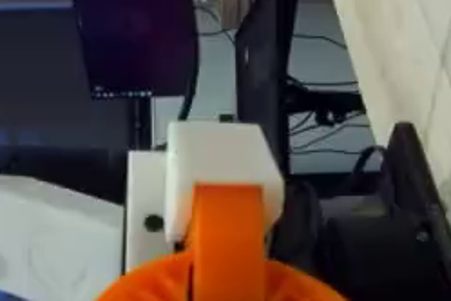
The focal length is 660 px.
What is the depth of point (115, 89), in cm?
215.1
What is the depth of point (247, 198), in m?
0.182
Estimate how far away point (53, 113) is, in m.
2.975
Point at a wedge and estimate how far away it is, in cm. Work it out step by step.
Position in the image: (230, 267)
Edges: (190, 294), (267, 289)
Apparent size = √((267 − 190)² + (294 − 289)²) = 77 px
True size ≈ 2.0 cm
Depth = focal length × true size / apparent size = 660 × 2.0 / 77 = 17.1 cm
